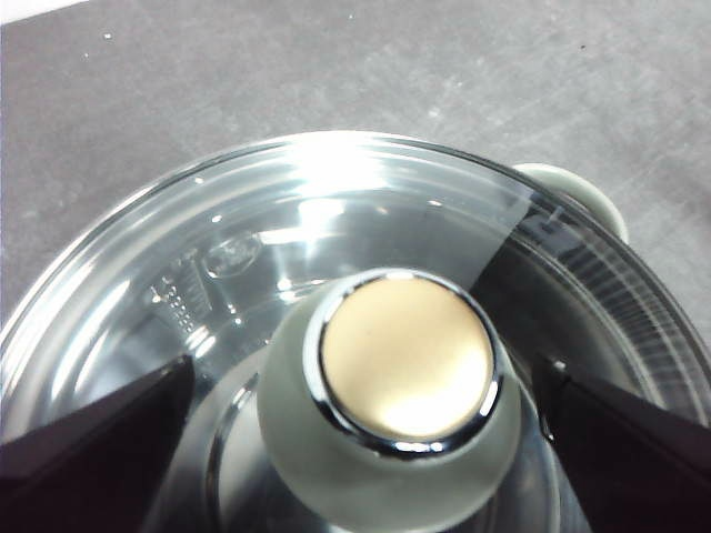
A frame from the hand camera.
What's the straight-line gap from fingertip to the lid near (193,269) (cm)? Say it as you would aloud.
=> ten centimetres
Hey, is the round knob near (389,402) within 1 centimetre of your fingertips right now?
=> nope
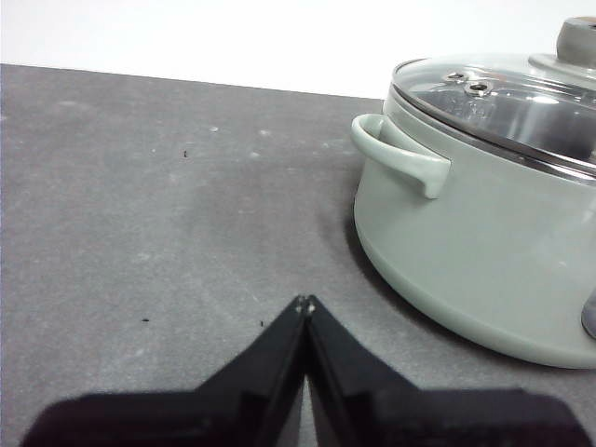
What's the straight-line gap from fingertip to the round knob near (575,42) (cm)? Say it as you would aloud.
=> twenty-six centimetres
Hey, is the pot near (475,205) within 9.9 centimetres of your fingertips right now?
=> nope
